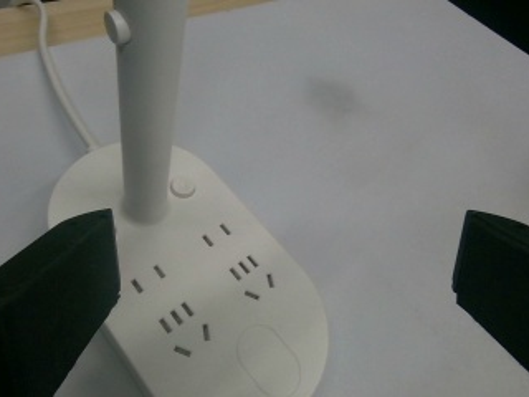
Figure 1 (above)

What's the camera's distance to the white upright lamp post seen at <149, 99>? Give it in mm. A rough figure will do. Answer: roughly 127 mm
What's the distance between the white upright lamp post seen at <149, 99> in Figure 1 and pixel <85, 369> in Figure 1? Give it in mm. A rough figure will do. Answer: roughly 137 mm
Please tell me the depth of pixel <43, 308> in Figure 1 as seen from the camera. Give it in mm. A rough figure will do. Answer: roughly 61 mm
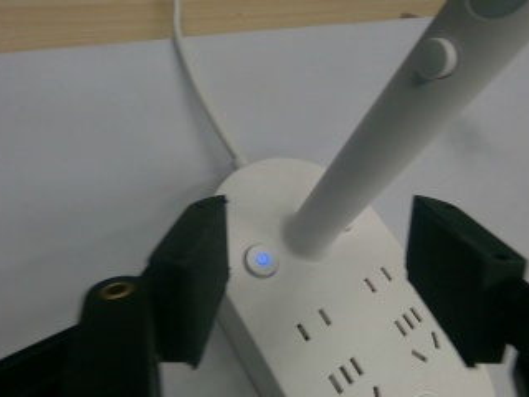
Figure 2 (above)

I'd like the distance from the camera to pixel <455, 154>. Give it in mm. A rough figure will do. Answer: roughly 302 mm
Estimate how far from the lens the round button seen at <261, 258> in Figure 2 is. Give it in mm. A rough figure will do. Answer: roughly 164 mm
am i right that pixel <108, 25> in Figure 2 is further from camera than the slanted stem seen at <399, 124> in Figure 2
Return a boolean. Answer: true
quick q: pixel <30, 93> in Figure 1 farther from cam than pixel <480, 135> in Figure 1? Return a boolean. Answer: false
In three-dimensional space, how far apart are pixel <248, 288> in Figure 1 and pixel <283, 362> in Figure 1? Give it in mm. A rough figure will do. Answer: roughly 40 mm
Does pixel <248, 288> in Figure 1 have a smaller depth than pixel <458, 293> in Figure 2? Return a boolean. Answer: false
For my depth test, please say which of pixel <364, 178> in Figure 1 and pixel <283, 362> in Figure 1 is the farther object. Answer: pixel <364, 178> in Figure 1
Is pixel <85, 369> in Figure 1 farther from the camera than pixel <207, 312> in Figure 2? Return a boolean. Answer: true
